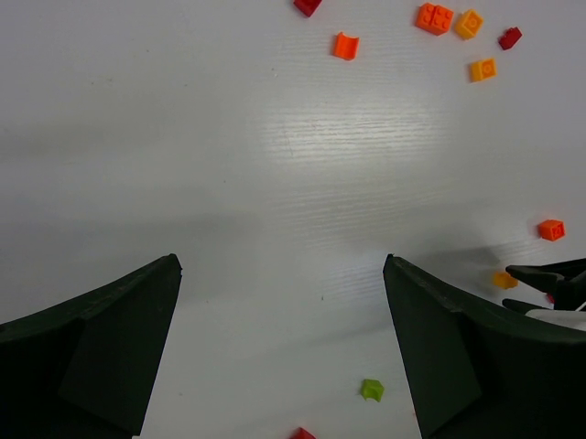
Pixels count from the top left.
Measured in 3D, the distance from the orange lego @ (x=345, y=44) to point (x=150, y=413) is 34.3 centimeters.
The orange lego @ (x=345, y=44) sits 27.8 centimeters from the camera.
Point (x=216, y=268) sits 29.1 centimeters from the camera.
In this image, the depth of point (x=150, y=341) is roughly 12.0 centimeters.
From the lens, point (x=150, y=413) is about 30.1 centimeters away.
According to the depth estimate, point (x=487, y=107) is 32.3 centimeters from the camera.
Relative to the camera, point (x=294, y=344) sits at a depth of 32.2 centimeters.
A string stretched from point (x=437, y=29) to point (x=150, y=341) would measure 30.7 centimeters.
